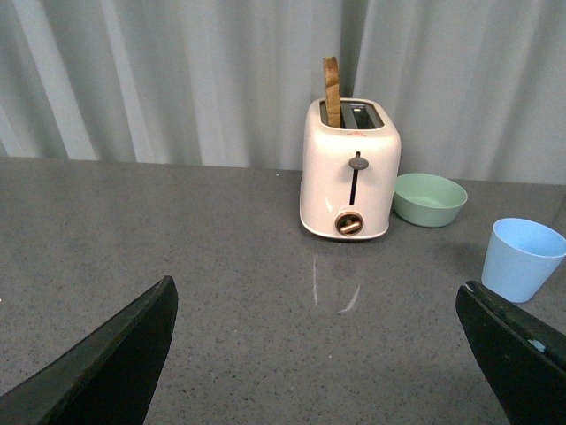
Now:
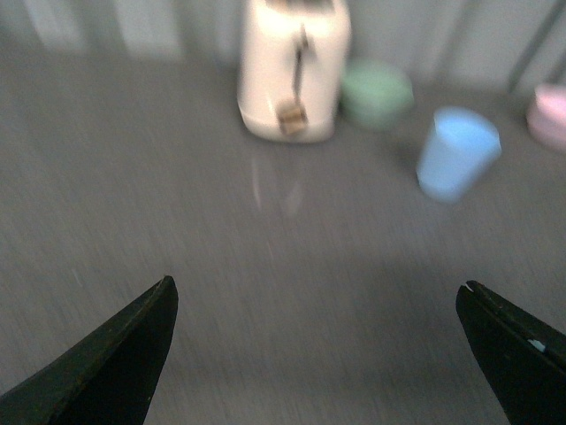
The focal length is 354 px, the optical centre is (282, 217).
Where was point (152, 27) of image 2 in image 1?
[225, 147]
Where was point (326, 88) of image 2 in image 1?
[381, 196]
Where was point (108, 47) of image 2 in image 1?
[188, 164]
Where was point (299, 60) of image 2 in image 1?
[355, 173]
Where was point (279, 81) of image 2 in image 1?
[336, 191]
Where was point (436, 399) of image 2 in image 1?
out of view
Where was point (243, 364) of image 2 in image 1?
out of view
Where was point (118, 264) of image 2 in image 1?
[185, 363]
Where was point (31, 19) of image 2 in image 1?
[132, 146]
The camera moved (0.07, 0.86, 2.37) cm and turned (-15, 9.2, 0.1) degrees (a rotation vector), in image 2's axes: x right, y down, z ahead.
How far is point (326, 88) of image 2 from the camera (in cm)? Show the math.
Match in image 1: (381, 196)
Lens distortion: small
With the camera's turn undone = (381, 196) rotated by (15, -9.2, -0.1) degrees = (325, 101)
Shift in y = 101 - 88 = 13 px
Pixels from centre = 101 - 217 = -116 px
Depth = (focal length * move down - pixels from centre * move ahead) / shift = (354 * 0.86 - (-116) * 2.37) / 13 = (304.44 - (-274.92)) / 13 = 579.36 / 13 = 44.6 cm
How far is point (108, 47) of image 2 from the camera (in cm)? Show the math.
Match in image 1: (188, 164)
Lens distortion: small
With the camera's turn undone = (188, 164) rotated by (15, -9.2, -0.1) degrees = (113, 56)
Shift in y = 56 - 47 = 9 px, too small to triangulate
Estimated depth ≈ 59.5 cm
